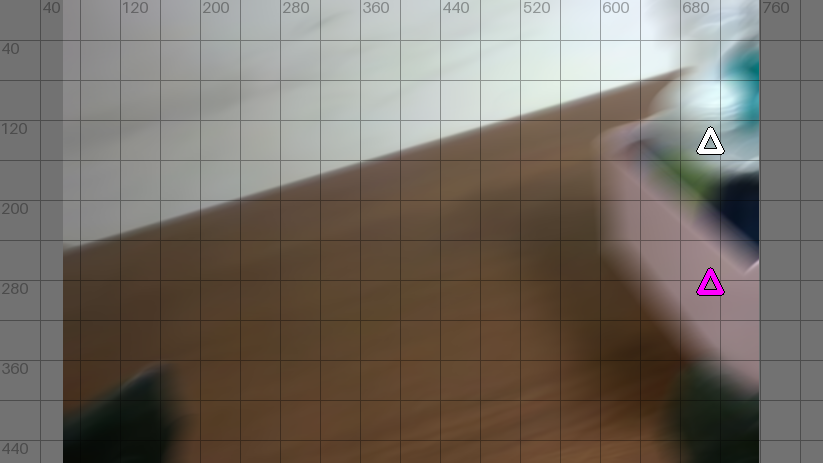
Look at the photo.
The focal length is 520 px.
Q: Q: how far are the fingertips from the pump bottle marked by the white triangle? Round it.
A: 9 in
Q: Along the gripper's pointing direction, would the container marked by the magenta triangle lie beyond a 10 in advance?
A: nope
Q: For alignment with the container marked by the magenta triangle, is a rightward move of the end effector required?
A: yep
